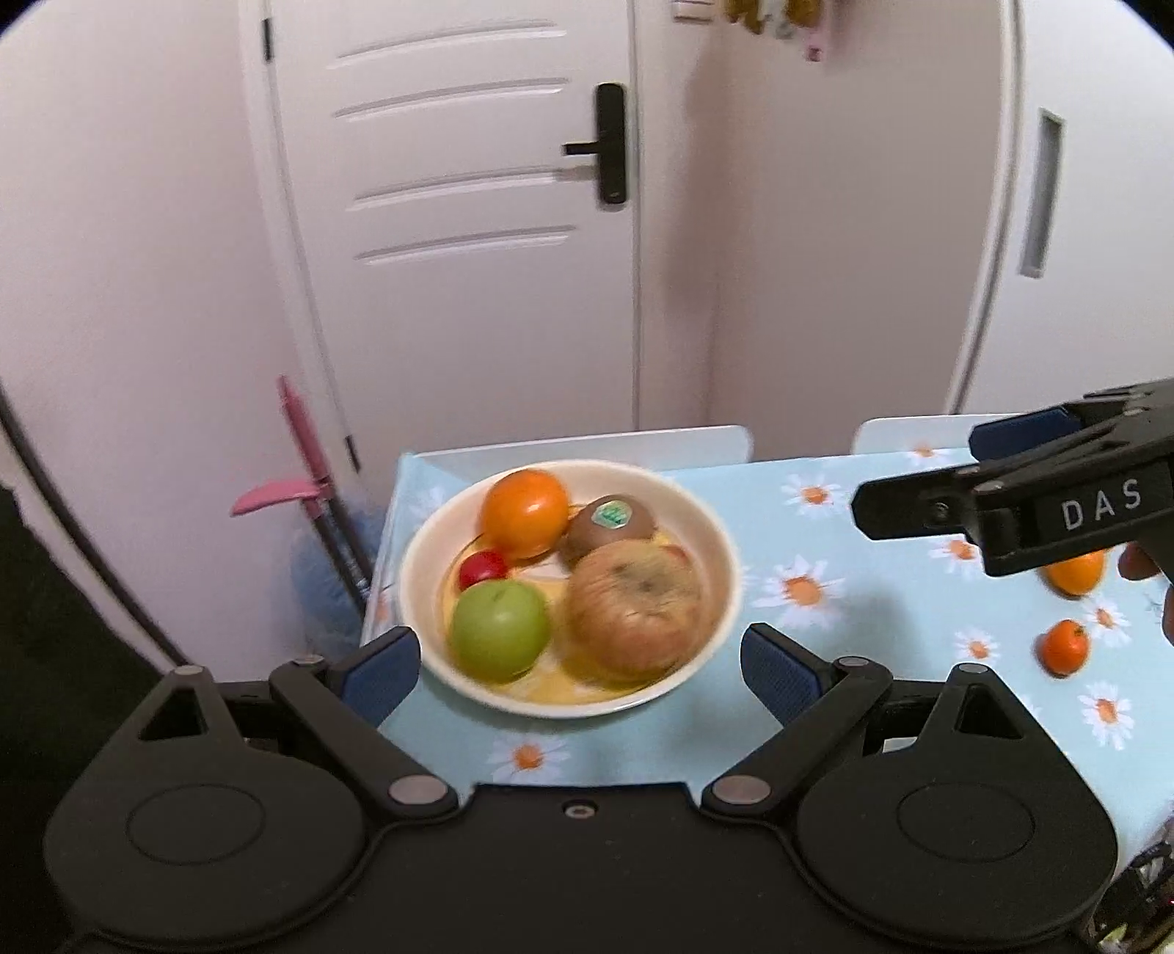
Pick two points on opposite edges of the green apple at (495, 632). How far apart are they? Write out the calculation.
Actual size ≈ 5.3 cm
Endpoints: (447, 632), (552, 632)
Size in pixels = 552 - 447 = 105 px
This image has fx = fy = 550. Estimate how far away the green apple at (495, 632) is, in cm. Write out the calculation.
Distance from the camera = focal length * actual size / size in pixels = 550 * 5.3 / 105 = 27.8 cm
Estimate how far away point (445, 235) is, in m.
1.07
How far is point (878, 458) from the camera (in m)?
0.44
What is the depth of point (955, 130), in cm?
36.9
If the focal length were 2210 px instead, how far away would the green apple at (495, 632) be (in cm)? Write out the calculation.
Distance from the camera = focal length * actual size / size in pixels = 2210 * 5.3 / 105 = 111.6 cm
